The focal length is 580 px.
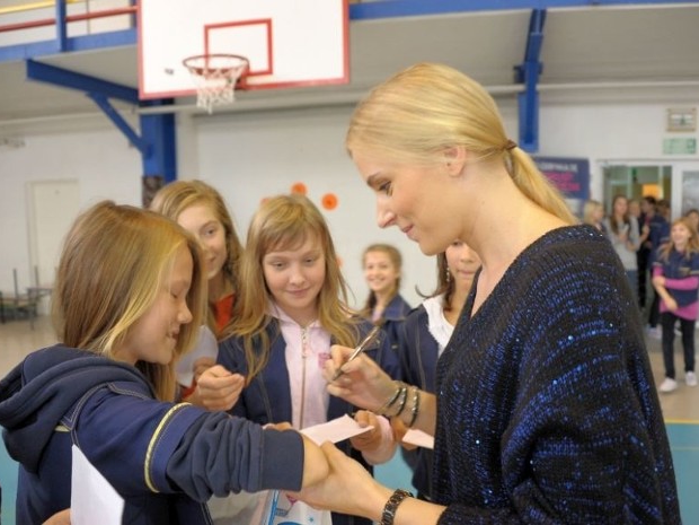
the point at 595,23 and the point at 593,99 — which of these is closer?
the point at 595,23

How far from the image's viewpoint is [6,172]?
8.41 meters

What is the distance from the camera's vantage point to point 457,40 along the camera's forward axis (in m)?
5.16

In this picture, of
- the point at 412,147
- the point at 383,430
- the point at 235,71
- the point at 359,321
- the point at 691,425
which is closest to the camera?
the point at 412,147

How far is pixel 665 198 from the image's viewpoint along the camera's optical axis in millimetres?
6090

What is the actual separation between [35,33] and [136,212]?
7.88 m

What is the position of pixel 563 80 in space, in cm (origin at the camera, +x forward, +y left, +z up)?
(608, -225, 191)

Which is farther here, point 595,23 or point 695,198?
point 695,198

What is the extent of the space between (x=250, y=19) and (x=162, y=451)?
4.29 meters

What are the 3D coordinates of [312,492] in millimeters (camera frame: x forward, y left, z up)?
(865, 55, -344)

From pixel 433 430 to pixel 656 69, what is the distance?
5.88 metres

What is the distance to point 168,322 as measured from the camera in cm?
105

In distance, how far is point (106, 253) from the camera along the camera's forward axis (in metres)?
0.98

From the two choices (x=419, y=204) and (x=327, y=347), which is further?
(x=327, y=347)

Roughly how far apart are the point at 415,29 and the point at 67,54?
10.3ft

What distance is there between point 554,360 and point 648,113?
20.6 ft

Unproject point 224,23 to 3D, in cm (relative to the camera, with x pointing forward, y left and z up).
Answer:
(447, 96, 185)

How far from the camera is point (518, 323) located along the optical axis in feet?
2.41

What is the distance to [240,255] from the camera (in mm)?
2027

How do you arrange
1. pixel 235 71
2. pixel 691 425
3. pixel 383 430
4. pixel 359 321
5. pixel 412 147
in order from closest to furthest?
pixel 412 147 < pixel 383 430 < pixel 359 321 < pixel 691 425 < pixel 235 71

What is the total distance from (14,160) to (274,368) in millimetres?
8411

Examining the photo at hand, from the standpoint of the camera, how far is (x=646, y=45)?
534cm

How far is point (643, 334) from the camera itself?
2.49 ft
